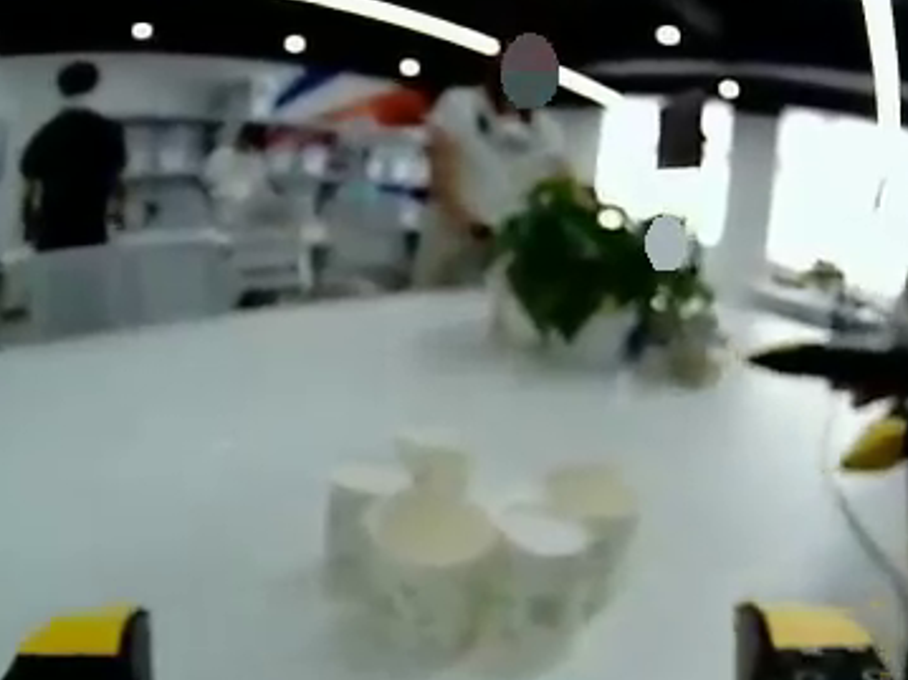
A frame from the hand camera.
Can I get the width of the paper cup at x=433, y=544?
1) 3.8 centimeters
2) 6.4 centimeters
2
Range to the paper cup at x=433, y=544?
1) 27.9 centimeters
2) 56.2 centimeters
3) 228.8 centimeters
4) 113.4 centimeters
1
